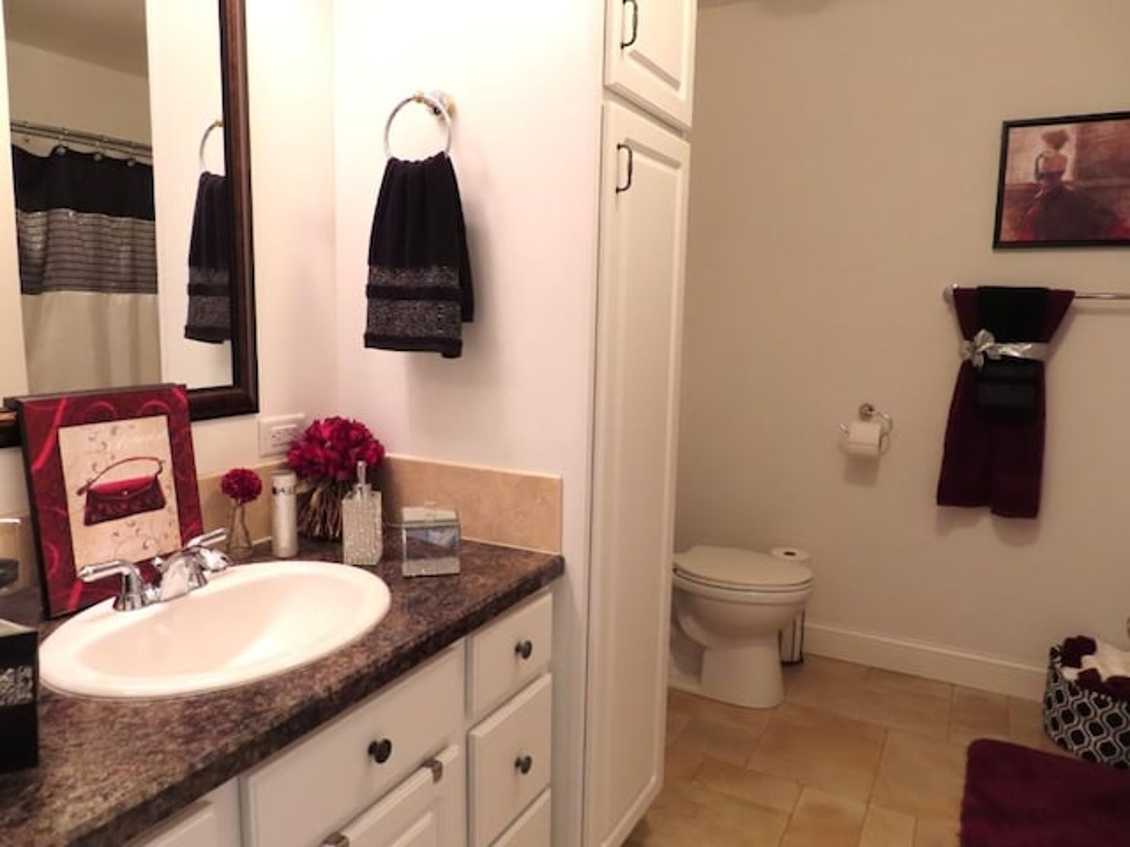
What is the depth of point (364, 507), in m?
1.531
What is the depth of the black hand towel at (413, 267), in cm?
158.0
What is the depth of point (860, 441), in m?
2.893
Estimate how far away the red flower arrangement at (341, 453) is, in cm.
167.7
